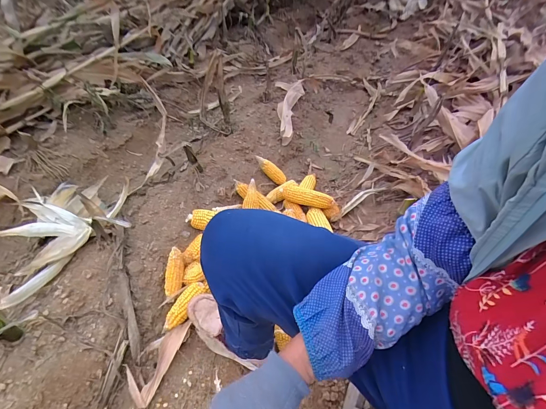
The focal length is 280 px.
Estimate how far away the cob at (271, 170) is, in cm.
105.6
